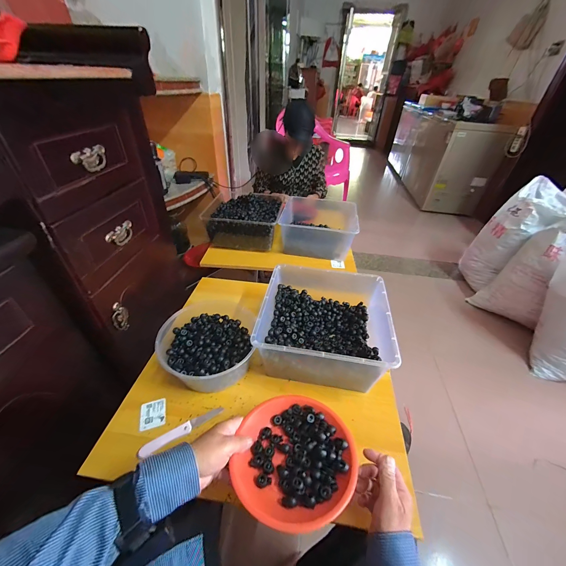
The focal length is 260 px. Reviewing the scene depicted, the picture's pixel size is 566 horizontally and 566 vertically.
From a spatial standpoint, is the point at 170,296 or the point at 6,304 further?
the point at 170,296

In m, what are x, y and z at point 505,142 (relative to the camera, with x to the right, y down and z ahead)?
(1.639, -1.033, 1.919)

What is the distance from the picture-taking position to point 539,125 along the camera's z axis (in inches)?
65.45

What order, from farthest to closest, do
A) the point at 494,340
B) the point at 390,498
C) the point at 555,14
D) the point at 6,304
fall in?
the point at 555,14 → the point at 494,340 → the point at 6,304 → the point at 390,498

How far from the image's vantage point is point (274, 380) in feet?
2.011

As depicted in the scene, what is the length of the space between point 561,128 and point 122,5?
2.370 metres

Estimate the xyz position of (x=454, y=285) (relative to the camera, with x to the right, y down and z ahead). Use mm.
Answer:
(1023, 12, 1550)

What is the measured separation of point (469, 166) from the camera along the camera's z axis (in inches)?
85.98

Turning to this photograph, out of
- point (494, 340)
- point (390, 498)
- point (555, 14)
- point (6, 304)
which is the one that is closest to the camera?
point (390, 498)

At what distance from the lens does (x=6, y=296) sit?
44.8 cm

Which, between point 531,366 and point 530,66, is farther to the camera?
point 530,66

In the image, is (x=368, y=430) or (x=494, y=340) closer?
(x=368, y=430)

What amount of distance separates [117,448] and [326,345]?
0.504 metres

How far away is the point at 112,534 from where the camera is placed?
0.296m

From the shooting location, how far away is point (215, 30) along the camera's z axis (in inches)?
47.70

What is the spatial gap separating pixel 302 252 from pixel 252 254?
20.1cm

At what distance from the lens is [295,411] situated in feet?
1.577

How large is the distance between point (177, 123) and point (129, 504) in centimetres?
156.4

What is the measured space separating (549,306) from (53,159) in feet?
5.649

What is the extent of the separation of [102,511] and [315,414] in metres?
0.316

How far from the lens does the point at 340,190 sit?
2.214 metres

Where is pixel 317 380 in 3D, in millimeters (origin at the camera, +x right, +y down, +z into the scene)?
(75, 214, 571)

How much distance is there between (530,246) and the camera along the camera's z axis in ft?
4.022
